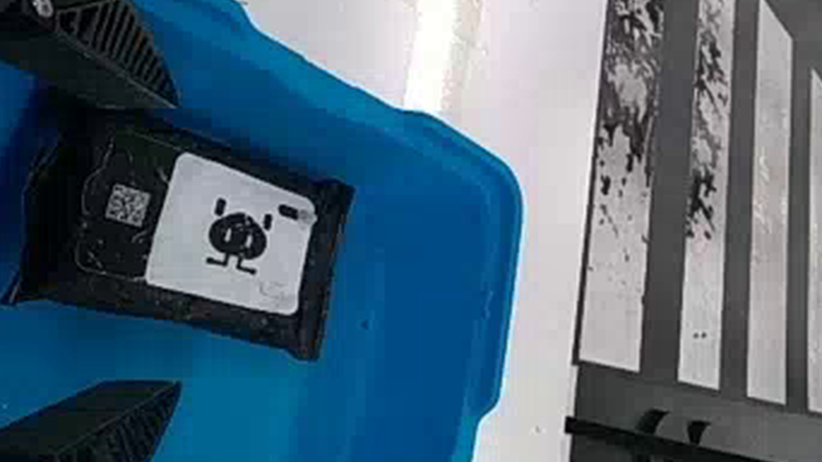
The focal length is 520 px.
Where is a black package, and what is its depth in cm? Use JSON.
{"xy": [183, 234], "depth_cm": 21.2}
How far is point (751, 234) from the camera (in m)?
2.648
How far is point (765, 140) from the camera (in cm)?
285.9
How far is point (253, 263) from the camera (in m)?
0.230
